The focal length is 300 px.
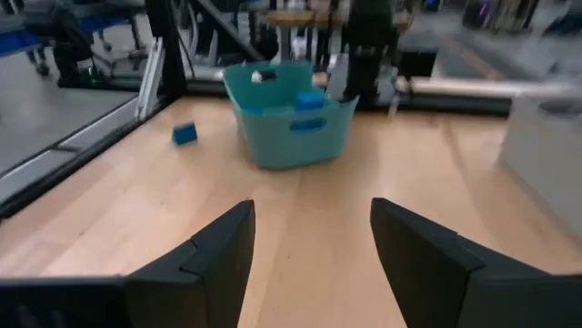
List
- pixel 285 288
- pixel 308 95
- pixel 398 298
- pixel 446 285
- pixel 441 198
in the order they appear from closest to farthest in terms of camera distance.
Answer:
1. pixel 446 285
2. pixel 398 298
3. pixel 285 288
4. pixel 441 198
5. pixel 308 95

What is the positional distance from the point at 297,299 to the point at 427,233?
0.17 m

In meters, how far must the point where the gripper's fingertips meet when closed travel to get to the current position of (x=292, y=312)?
0.14

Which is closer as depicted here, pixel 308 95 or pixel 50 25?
pixel 308 95

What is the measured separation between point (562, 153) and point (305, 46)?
8.229 ft

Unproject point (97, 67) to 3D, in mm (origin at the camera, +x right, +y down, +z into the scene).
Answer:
(-431, -209, 654)

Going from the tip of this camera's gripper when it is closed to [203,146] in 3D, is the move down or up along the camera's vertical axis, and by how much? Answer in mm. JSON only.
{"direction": "up", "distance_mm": 40}

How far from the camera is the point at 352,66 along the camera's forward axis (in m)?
0.50

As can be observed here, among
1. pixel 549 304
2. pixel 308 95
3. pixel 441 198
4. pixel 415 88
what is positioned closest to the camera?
pixel 549 304

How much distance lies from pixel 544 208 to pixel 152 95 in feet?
1.89

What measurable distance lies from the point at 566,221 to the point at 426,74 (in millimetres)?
2103

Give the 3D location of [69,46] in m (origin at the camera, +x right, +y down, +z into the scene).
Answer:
(-0.445, -0.233, 0.589)

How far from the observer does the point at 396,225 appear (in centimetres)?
8.7

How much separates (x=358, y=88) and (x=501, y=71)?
3.53 m

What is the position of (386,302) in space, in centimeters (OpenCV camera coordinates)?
(7.2, 10.5, 21.8)

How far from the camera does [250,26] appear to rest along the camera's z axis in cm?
178.2

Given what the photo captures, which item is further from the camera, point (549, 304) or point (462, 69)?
point (462, 69)

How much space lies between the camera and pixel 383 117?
0.48m

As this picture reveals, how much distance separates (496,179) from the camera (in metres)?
0.34

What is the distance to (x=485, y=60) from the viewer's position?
3487 millimetres

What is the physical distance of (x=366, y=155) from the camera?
1.274 ft

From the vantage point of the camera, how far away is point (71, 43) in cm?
58.7

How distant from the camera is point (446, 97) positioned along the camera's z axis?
1.687 feet

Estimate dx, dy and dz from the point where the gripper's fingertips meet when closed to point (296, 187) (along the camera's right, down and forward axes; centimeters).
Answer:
(-0.3, 1.1, 22.6)

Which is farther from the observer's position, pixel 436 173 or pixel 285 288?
pixel 436 173

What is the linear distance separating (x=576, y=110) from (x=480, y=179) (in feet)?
0.51

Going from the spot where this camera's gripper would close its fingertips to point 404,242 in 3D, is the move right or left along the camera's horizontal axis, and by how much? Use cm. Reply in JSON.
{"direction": "right", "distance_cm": 2.2}
